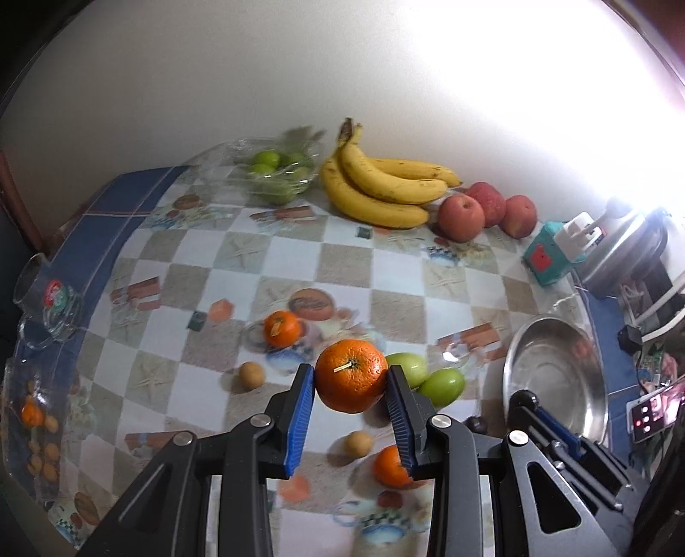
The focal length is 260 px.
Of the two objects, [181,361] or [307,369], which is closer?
[307,369]

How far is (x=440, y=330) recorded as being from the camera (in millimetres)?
294

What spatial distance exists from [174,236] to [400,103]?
41.1 cm

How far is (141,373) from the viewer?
224 millimetres

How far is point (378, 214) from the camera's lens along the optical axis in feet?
1.153

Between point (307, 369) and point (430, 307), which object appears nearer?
point (307, 369)

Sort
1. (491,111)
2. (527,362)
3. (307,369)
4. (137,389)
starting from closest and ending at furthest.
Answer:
(307,369) < (137,389) < (527,362) < (491,111)

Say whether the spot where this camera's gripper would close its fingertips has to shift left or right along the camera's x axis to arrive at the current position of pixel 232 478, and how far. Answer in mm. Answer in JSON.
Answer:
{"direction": "left", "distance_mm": 28}

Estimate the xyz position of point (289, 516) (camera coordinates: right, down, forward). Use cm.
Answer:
(-5.3, 19.6, 17.8)

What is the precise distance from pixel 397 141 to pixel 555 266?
337 millimetres

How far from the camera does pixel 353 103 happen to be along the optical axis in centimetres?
34.4

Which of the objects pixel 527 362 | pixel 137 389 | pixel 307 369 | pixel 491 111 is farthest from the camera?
pixel 491 111

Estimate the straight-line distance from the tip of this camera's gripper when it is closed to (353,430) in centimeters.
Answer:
13.4

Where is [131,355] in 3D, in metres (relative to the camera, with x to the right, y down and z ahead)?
(-0.257, 0.064, 0.231)

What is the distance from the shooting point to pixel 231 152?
0.383m

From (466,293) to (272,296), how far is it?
24.7cm

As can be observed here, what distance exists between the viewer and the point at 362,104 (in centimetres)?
34.5

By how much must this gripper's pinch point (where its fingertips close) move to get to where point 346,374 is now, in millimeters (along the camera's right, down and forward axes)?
(0, -3, -18)

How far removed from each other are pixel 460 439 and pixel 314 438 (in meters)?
0.191

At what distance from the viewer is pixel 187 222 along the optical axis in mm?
338

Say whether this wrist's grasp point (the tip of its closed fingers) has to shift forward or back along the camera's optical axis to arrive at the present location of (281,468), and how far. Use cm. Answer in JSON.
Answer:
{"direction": "back", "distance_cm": 7.0}

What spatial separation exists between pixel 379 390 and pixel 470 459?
0.062 meters

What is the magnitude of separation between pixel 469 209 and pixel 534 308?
181 mm

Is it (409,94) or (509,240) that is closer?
(409,94)

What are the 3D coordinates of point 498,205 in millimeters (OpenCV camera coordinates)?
(255, -162, 368)

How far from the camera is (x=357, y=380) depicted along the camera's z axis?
0.112m

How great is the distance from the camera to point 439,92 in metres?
0.310
